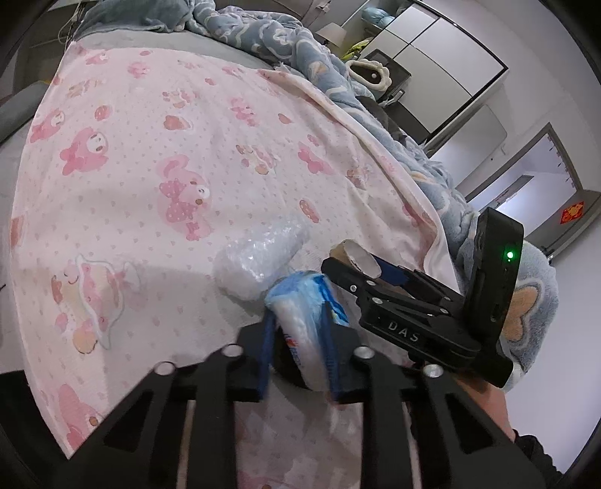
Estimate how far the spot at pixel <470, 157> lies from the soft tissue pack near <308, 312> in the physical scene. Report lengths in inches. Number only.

96.6

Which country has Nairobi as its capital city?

Nairobi is the capital of Kenya.

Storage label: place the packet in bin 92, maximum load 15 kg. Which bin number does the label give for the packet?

Bin 92

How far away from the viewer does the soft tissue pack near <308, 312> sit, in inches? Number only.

4.2

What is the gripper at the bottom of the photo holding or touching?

It has a crumpled blue and white plastic packet between its jaws.

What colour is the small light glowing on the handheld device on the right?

Green

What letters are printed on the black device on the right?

DAS

